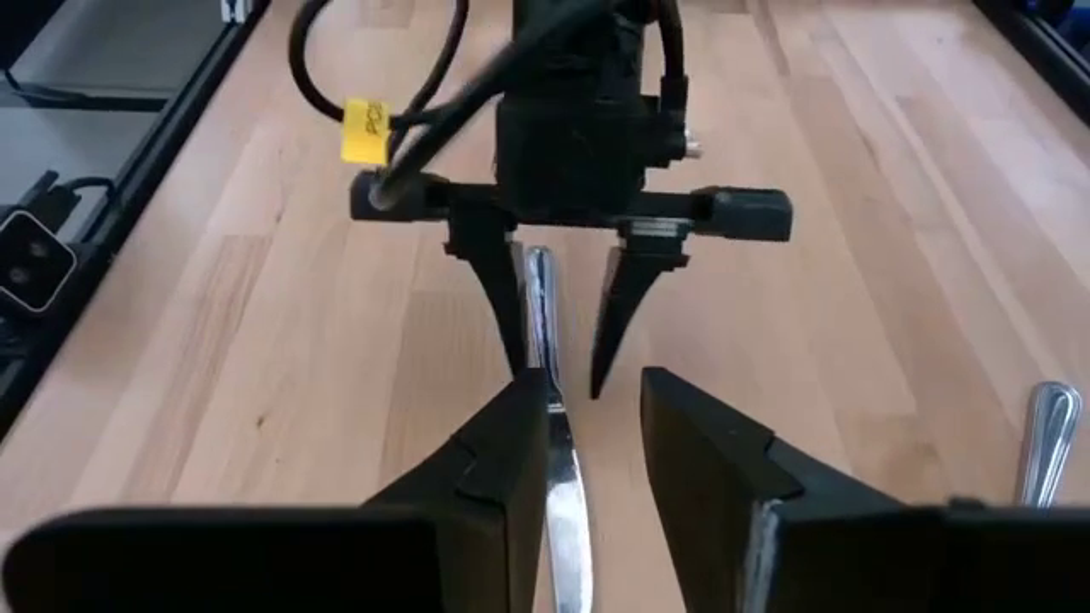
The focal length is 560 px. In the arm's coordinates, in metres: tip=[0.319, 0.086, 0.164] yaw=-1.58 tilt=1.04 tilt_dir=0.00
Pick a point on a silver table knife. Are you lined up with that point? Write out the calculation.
Silver table knife: pixel (566, 501)
Spot straight below the gripper: (568, 586)
Error right in the picture ~ 0.000 m
Error up in the picture ~ 0.036 m
Picture right, in the arm's axes = (cos(yaw), sin(yaw)) = (cos(-1.58), sin(-1.58)) = (-0.009, -1.000)
Picture up, in the arm's axes = (-sin(yaw), cos(yaw)) = (1.000, -0.009)
Move = error right * picture right + error up * picture up = 0.000 * (-0.009, -1.000) + 0.036 * (1.000, -0.009) = (0.036, 0.000) m
Target = tip + move = (0.319, 0.086) + (0.036, 0.000) = (0.355, 0.086) m
Length of the move = sqrt(0.036**2 + 0.000**2) = 0.036 m
Lined up (within 0.02 m)? 0.036 >= 0.02, so no
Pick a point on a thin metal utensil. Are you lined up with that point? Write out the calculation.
Thin metal utensil: pixel (1053, 399)
Spot straight below the gripper: (568, 586)
Error right in the picture ~ 0.265 m
Error up in the picture ~ 0.095 m
Picture right, in the arm's axes = (cos(yaw), sin(yaw)) = (cos(-1.58), sin(-1.58)) = (-0.009, -1.000)
Picture up, in the arm's axes = (-sin(yaw), cos(yaw)) = (1.000, -0.009)
Move = error right * picture right + error up * picture up = 0.265 * (-0.009, -1.000) + 0.095 * (1.000, -0.009) = (0.093, -0.266) m
Target = tip + move = (0.319, 0.086) + (0.093, -0.266) = (0.412, -0.180) m
Length of the move = sqrt(0.093**2 + (-0.266)**2) = 0.282 m
Lined up (within 0.02 m)? 0.282 >= 0.02, so no
